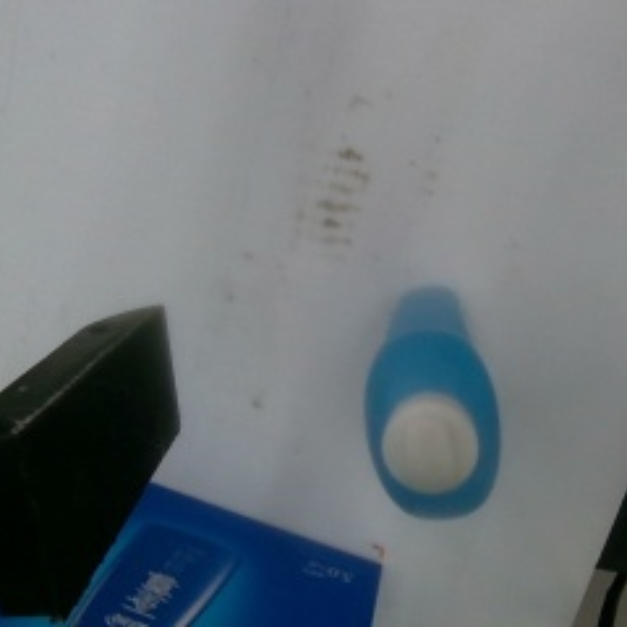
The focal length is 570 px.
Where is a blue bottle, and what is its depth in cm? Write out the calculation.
Pixel: (432, 411)
Edges: (367, 402), (495, 402)
Span in pixels = 495 - 367 = 128 px
Actual span ≈ 4.7 cm
Depth = focal length × actual span / span in pixels = 570 × 4.7 / 128 = 20.9 cm
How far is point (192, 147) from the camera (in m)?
0.376
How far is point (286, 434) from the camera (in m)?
0.399
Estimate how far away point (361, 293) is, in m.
0.377
